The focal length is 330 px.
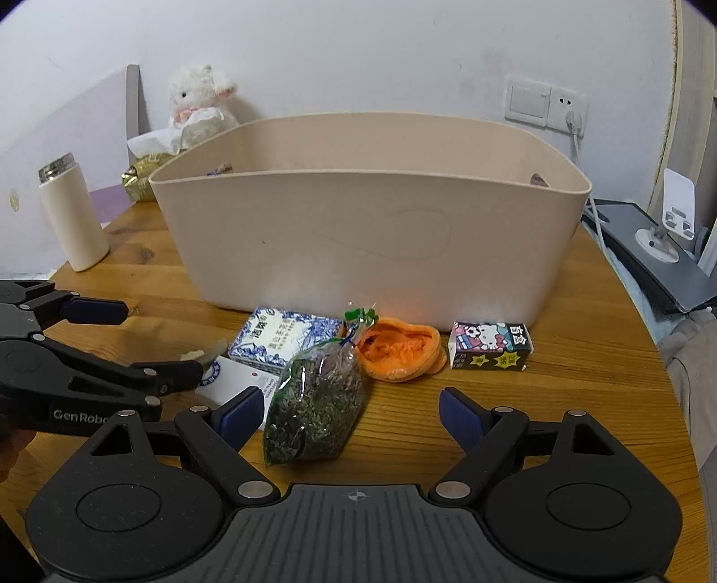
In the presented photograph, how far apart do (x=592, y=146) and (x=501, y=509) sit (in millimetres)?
729

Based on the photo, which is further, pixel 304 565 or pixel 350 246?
pixel 350 246

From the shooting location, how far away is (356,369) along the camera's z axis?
175mm

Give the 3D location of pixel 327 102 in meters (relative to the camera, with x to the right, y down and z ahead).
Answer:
(-0.051, -0.404, 0.546)

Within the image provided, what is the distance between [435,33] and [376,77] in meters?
0.142

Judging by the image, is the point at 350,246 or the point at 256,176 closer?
the point at 256,176

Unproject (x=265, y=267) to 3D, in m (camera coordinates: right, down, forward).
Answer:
(-0.056, -0.030, 0.205)

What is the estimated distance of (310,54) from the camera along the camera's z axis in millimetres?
480

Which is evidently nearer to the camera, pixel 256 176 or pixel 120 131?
pixel 256 176

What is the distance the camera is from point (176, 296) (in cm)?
28.0

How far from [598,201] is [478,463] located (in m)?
0.684

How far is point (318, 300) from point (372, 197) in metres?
0.085

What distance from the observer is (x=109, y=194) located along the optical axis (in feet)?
2.054

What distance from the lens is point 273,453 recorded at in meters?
0.153

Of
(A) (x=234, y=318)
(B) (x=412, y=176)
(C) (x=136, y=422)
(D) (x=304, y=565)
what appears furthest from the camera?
(A) (x=234, y=318)

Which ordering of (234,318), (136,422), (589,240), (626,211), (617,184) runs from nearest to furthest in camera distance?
1. (136,422)
2. (234,318)
3. (589,240)
4. (626,211)
5. (617,184)

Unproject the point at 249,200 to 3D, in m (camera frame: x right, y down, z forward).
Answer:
(-0.057, -0.062, 0.169)

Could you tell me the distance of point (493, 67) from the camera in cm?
44.1

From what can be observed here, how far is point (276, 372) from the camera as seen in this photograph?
0.200m

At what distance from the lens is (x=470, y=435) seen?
0.335ft

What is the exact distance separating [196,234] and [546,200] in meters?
0.207

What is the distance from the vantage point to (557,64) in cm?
39.7

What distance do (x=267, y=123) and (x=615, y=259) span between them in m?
0.532
